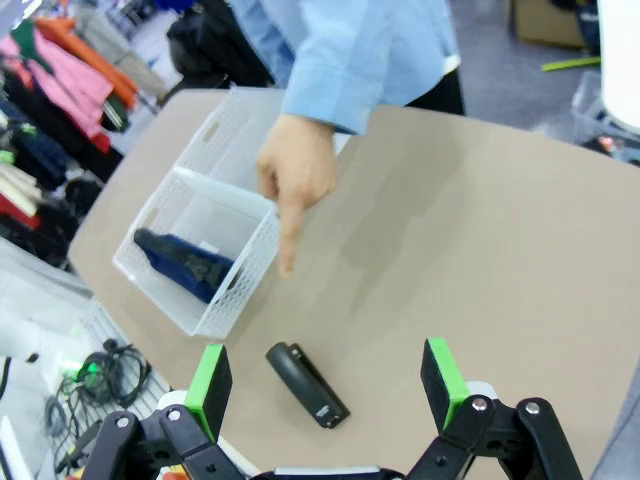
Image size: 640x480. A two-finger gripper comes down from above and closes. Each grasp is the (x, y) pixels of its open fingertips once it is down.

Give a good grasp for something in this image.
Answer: [[287, 400], [331, 369]]

